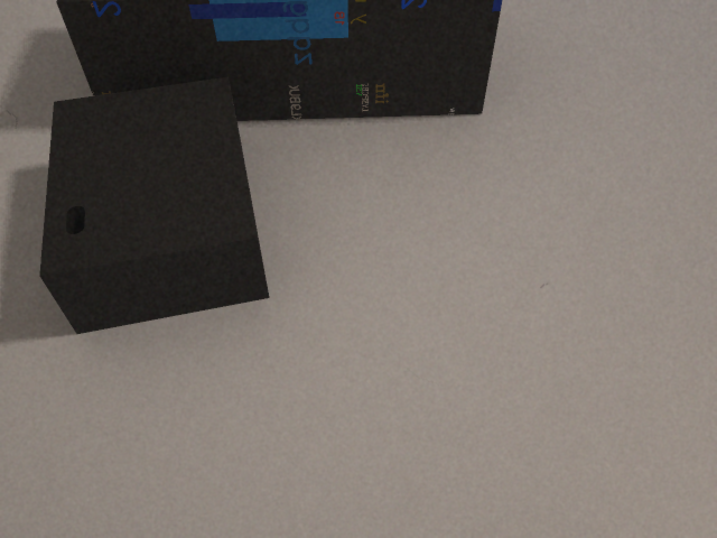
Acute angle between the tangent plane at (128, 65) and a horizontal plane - 90°
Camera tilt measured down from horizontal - 52°
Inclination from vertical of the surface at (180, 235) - 90°
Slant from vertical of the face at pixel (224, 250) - 0°
